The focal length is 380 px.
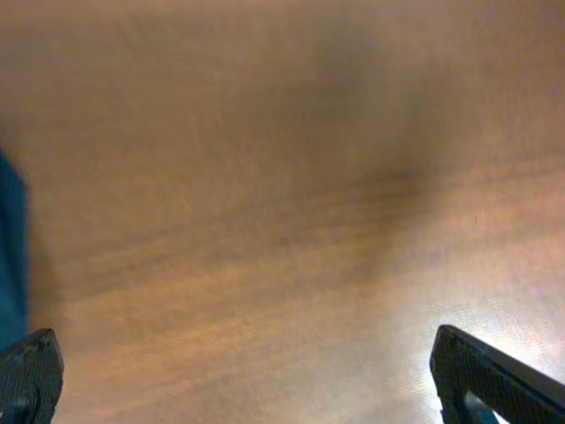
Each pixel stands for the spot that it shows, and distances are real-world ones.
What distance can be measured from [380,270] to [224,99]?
239 mm

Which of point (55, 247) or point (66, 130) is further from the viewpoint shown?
point (66, 130)

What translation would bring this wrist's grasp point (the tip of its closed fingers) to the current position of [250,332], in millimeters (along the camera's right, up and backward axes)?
(-21, -78, -258)

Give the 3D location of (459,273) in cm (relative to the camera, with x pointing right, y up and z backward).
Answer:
(18.9, -6.6, -42.6)

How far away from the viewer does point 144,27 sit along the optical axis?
1.264ft

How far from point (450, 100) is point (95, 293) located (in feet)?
1.450

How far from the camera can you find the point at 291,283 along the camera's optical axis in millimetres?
373

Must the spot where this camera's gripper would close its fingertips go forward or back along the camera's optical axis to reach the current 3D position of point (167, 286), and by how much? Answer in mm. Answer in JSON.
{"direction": "forward", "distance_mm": 245}

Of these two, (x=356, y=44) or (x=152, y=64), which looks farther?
(x=356, y=44)

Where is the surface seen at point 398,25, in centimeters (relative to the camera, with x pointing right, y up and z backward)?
(14.0, 22.6, -47.5)

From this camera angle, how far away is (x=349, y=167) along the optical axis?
415mm

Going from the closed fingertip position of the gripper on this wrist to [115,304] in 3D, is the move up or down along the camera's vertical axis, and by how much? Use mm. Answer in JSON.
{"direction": "down", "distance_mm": 48}

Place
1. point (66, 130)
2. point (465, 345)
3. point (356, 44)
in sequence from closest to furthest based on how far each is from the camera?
point (465, 345) → point (66, 130) → point (356, 44)

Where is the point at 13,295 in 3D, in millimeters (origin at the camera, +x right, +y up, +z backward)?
(-210, -65, -280)

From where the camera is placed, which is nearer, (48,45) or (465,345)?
(465,345)

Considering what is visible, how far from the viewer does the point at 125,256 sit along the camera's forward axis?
13.20 inches

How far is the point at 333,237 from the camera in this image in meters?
0.395

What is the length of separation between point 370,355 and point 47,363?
0.343 meters

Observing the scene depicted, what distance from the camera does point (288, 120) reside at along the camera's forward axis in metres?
0.408

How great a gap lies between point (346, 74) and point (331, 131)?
74mm

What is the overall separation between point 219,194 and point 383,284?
189mm

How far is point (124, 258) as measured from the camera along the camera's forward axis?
0.334m

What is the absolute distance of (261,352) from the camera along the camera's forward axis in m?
0.351

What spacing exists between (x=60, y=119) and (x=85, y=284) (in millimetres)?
157

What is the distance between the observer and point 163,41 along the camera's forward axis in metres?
0.388

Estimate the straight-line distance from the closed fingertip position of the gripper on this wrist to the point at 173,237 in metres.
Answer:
0.272

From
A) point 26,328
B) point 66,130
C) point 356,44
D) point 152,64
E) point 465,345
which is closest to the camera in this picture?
point 465,345
